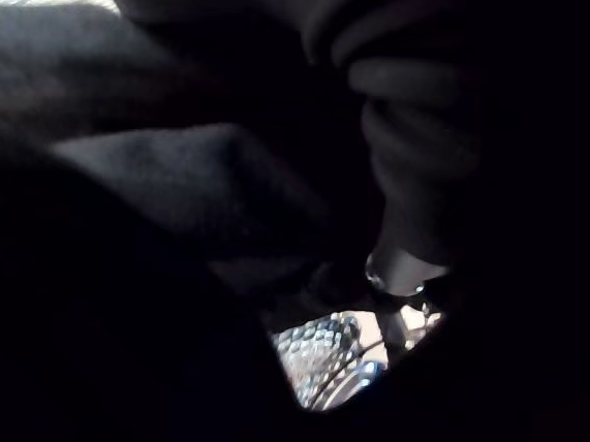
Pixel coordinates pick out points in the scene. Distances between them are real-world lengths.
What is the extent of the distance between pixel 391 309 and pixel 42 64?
0.394 feet

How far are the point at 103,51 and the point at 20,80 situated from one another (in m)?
0.026

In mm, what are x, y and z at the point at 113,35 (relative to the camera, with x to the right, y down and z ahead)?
(-47, -48, 88)

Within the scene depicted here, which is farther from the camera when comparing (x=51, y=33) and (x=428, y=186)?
(x=51, y=33)

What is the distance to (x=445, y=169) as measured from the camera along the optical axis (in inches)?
2.45

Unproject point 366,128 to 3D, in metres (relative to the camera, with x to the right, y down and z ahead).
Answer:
(0.015, -0.019, 0.068)

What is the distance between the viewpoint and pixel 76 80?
0.299 ft

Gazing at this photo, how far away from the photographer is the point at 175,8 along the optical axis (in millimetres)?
82

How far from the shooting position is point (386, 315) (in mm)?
100

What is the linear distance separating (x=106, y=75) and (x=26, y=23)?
2.6 cm

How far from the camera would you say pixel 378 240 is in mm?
93

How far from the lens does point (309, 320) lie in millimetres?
107

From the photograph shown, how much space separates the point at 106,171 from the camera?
0.289ft

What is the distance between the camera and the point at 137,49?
0.087 metres

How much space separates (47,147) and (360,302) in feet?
0.332

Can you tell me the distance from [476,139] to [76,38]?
101 millimetres

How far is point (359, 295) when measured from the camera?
10.1cm

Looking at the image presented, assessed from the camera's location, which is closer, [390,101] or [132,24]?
[390,101]

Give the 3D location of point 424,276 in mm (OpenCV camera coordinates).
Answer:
(34, 15, 83)

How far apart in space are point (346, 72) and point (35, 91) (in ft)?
0.282
